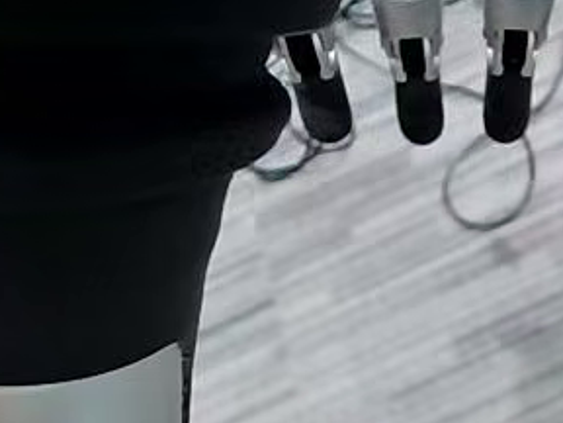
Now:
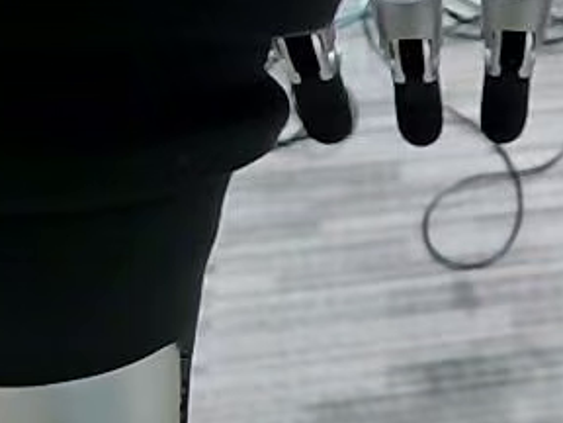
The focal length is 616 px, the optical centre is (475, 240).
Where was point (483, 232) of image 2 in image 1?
[502, 186]
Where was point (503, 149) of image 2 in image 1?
hidden
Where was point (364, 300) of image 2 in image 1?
[414, 285]
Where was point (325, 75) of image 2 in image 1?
on the gripper
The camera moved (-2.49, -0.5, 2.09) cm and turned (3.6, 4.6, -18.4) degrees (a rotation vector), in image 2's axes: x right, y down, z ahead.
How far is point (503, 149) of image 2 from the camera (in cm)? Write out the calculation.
Match in image 1: hidden, so can't triangulate
Depth by eye ≈ 78.2 cm
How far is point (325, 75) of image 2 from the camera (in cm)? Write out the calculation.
Match in image 1: it moves with the camera, so can't triangulate
Depth by eye ≈ 17.0 cm
